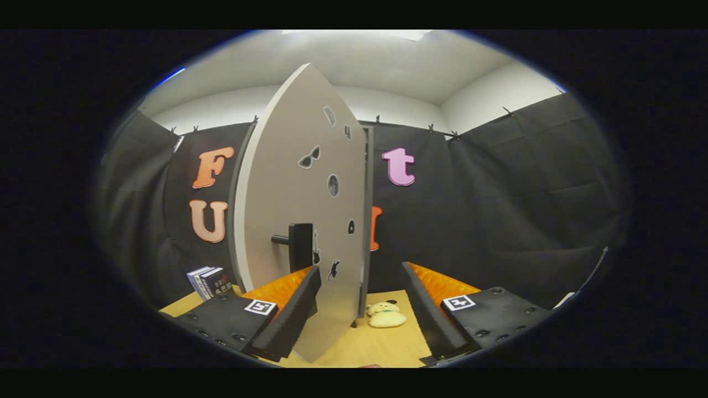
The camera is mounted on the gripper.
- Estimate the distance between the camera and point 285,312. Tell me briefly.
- 7.7 cm or so.
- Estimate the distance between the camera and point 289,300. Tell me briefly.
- 9.1 cm or so.
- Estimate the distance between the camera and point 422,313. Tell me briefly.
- 8.8 cm or so.
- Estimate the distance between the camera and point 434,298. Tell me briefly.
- 9.0 cm or so.
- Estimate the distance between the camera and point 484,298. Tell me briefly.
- 6.9 cm or so.
